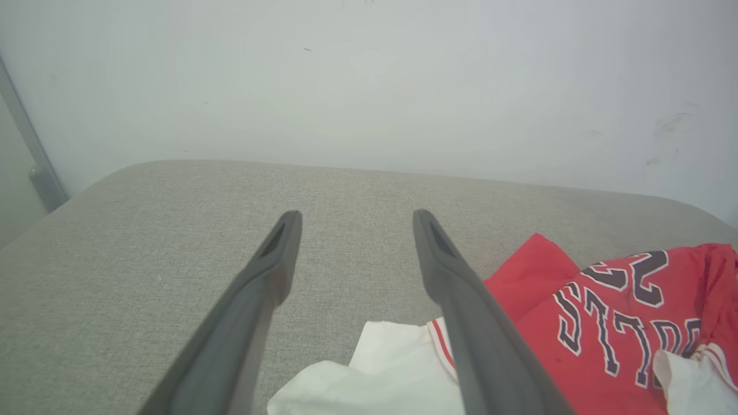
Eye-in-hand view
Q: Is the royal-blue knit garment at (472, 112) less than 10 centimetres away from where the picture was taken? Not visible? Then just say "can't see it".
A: can't see it
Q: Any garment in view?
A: yes
